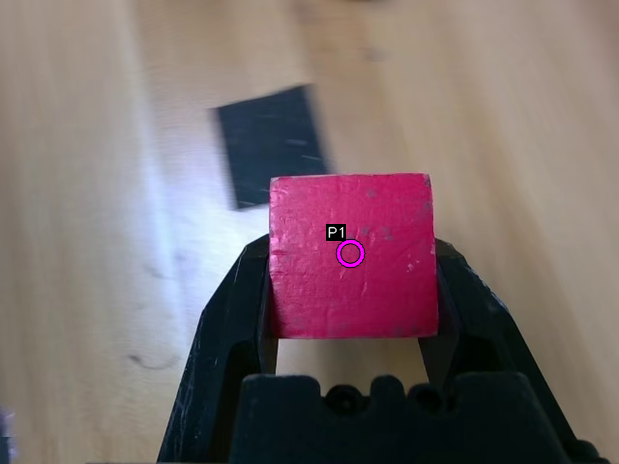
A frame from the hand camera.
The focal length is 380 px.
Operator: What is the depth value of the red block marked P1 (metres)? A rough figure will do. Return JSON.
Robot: {"result_m": 0.09}
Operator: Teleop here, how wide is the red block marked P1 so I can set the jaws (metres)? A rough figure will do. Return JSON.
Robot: {"result_m": 0.04}
